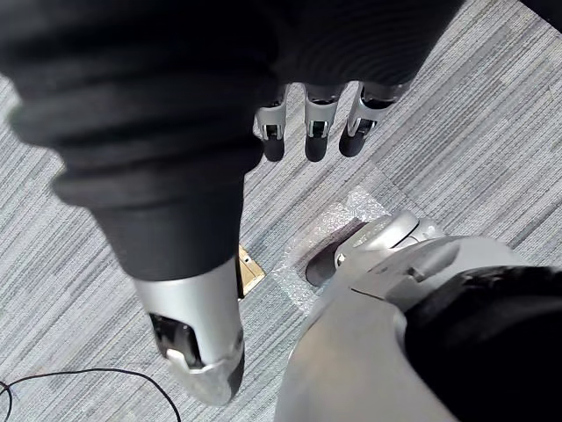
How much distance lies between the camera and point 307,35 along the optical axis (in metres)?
0.062

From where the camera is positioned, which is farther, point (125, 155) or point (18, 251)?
point (18, 251)

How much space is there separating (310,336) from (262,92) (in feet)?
0.526

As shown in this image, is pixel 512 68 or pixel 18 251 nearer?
pixel 512 68

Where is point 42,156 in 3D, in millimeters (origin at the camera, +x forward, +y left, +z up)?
(742, 656, 181)

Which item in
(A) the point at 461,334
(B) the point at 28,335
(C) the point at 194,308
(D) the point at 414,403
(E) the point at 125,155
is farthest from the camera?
(B) the point at 28,335

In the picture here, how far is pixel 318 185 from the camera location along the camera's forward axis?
0.599 meters

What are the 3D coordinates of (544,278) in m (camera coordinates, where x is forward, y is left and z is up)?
(0.121, -0.125, -0.026)

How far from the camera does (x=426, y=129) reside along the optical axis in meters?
0.560

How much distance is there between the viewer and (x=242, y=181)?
65 mm

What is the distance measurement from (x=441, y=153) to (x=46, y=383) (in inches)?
43.59

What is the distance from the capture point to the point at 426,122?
561mm

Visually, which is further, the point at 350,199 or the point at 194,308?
the point at 350,199

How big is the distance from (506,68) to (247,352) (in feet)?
2.703

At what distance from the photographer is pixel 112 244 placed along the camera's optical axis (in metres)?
0.065

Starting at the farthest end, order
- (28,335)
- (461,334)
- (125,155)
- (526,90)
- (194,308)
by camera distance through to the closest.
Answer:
(28,335)
(526,90)
(461,334)
(194,308)
(125,155)

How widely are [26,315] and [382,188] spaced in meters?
0.968

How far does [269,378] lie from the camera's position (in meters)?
0.590

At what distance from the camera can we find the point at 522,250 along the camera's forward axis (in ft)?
1.717

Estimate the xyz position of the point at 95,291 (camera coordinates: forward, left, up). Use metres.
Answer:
(0.677, 0.460, -0.180)

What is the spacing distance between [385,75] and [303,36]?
1.41 inches

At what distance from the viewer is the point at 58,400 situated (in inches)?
26.37

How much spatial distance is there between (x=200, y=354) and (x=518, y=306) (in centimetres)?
13.2
